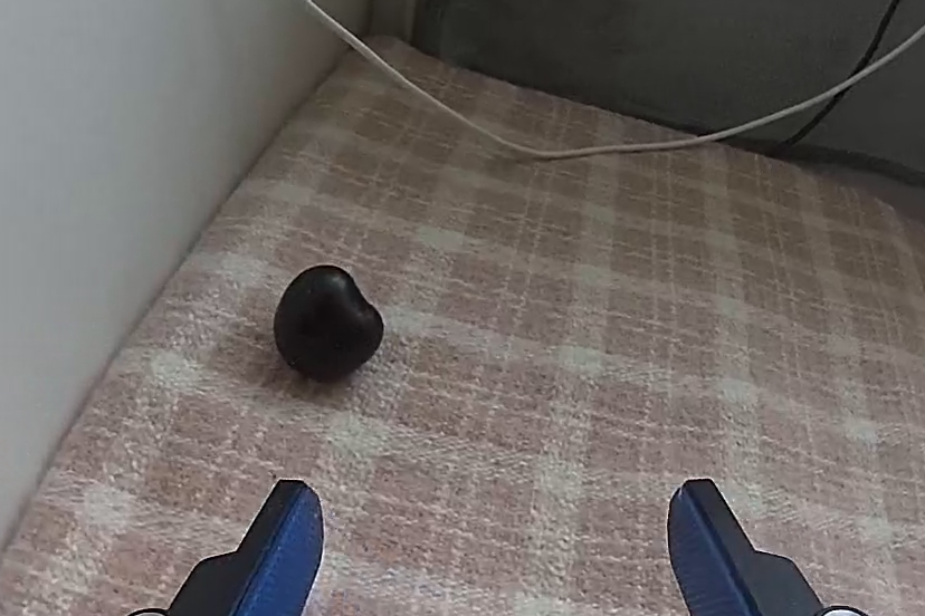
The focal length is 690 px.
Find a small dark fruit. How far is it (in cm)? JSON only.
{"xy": [326, 325], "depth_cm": 16.2}
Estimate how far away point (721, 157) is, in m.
0.294
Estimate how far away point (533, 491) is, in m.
0.159
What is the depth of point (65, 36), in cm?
10.3
